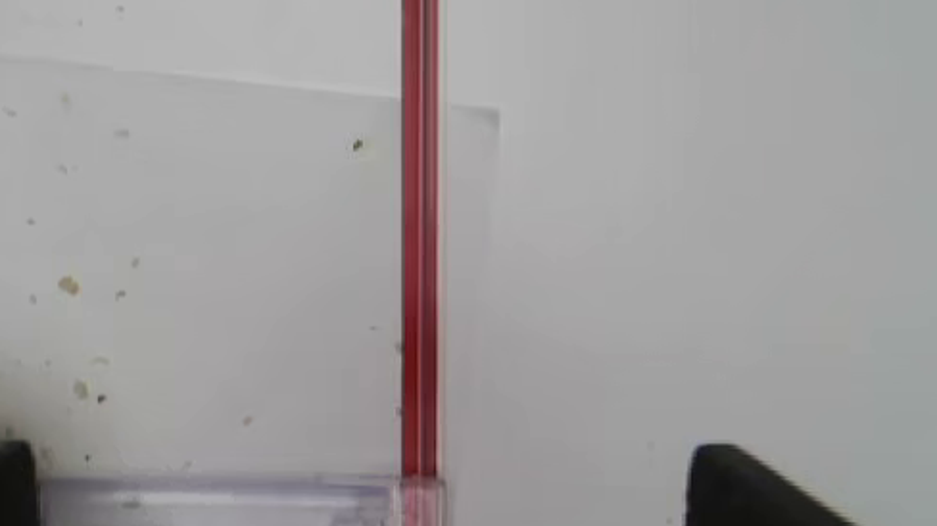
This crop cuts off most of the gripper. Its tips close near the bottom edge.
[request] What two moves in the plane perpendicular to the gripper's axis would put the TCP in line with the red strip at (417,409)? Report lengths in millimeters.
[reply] 16 mm right, 65 mm down.
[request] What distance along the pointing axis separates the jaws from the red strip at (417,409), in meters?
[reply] 0.134 m.
